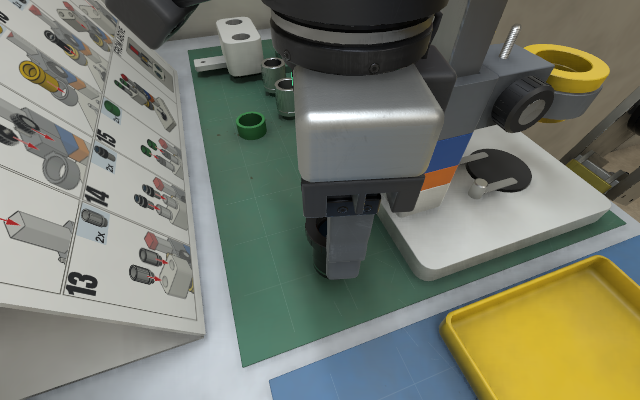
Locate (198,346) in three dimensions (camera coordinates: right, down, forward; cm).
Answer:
(-8.6, 10.4, 21.9)

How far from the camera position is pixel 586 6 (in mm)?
859

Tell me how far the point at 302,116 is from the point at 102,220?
17.6 centimetres

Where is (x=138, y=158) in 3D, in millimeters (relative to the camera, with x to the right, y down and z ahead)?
(-159, -36, 269)

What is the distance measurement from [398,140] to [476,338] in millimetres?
187

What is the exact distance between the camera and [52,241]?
6.46 inches

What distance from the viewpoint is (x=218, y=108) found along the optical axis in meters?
0.418

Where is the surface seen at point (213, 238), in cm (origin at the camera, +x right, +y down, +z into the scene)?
(-9.7, 3.5, 28.0)

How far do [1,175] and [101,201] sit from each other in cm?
5.2

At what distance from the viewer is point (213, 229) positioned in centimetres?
28.7

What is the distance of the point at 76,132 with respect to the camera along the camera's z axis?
0.224m

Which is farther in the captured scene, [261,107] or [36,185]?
[261,107]

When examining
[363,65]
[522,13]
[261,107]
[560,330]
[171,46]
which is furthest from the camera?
[522,13]

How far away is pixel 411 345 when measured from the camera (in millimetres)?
218

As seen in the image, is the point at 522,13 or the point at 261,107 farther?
the point at 522,13

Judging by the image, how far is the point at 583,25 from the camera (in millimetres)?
906

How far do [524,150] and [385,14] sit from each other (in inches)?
12.16

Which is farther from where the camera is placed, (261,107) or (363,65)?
(261,107)

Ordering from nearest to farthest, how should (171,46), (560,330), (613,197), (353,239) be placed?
(353,239) < (560,330) < (613,197) < (171,46)

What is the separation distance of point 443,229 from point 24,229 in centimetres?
27.3

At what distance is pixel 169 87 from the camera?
1.373ft

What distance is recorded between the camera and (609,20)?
928mm

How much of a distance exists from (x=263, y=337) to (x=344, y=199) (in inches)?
5.56
